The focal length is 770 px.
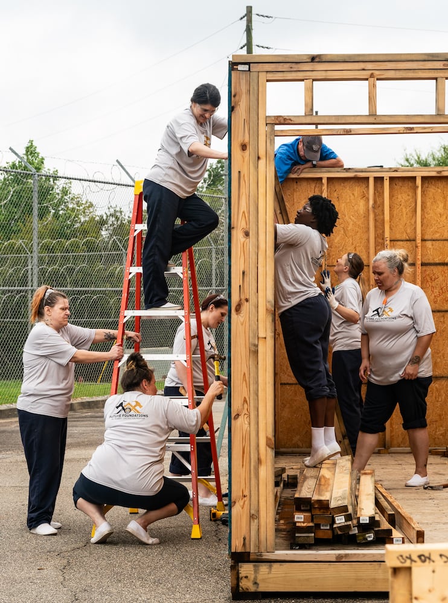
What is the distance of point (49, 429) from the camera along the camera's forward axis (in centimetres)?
566

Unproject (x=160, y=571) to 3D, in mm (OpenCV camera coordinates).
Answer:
(-391, 1663, 4703)

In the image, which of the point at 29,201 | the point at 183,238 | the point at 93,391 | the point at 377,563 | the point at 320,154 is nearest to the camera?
the point at 377,563

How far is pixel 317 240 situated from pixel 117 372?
5.73 ft

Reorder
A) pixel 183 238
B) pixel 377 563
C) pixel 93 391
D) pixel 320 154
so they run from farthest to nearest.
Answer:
pixel 93 391, pixel 320 154, pixel 183 238, pixel 377 563

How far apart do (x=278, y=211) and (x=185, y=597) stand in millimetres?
3666

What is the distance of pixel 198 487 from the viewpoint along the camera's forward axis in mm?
6547

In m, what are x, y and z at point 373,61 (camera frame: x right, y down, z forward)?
(0.84, -1.35, 4.30)

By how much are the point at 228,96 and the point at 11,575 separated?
316 cm

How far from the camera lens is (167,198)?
544 cm

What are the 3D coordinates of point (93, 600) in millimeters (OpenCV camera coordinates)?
(-722, 1652, 4230)

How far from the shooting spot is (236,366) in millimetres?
4324

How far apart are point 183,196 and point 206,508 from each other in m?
2.67

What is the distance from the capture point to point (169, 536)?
220 inches

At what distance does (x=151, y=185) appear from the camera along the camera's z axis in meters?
5.47

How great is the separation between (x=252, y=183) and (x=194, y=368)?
94.8 inches

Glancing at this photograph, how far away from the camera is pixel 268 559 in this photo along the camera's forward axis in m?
4.27

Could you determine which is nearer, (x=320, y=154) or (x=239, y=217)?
(x=239, y=217)

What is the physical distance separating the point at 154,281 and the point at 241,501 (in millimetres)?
1823

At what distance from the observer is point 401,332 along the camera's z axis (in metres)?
6.38

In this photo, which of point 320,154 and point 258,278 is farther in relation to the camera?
point 320,154

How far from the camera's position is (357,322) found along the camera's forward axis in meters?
7.46
